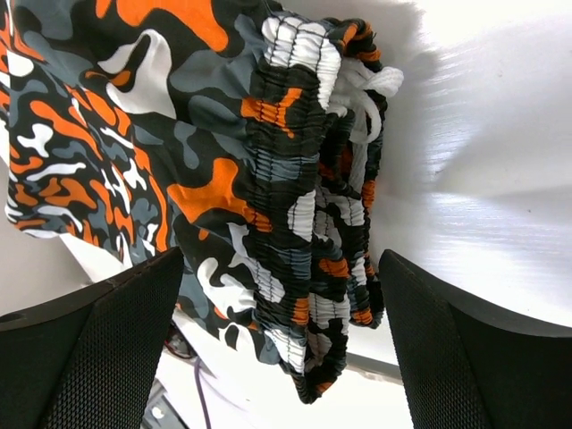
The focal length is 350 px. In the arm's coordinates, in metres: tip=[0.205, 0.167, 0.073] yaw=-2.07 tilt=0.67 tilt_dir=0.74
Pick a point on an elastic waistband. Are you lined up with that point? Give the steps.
Elastic waistband: pixel (295, 224)
Where the gripper would land, going straight down: (280, 256)
Error right in the picture: about 0.010 m
Error up in the picture: about 0.024 m
Picture right, in the arm's axes = (cos(yaw), sin(yaw)) = (cos(-2.07), sin(-2.07)) = (-0.479, -0.878)
Picture up, in the arm's axes = (-sin(yaw), cos(yaw)) = (0.878, -0.479)
Move = error right * picture right + error up * picture up = 0.010 * (-0.479, -0.878) + 0.024 * (0.878, -0.479) = (0.016, -0.020) m
New position = tip + move = (0.205, 0.167) + (0.016, -0.020) = (0.221, 0.147) m
Length of the move = sqrt(0.016^2 + (-0.020)^2) = 0.026 m
Lined up (within 0.02 m)? 0.026 >= 0.02, so no
